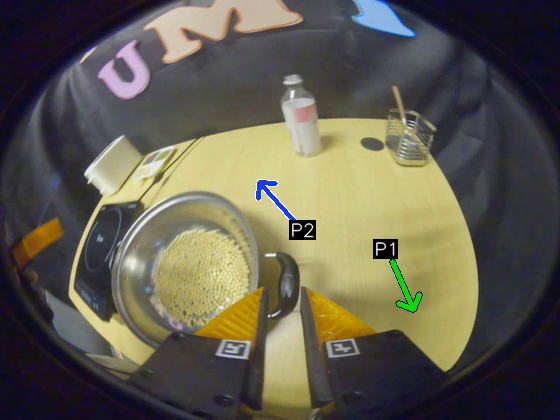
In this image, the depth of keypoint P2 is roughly 354 mm.
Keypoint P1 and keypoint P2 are 353 mm apart.
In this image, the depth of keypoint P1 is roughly 163 mm.
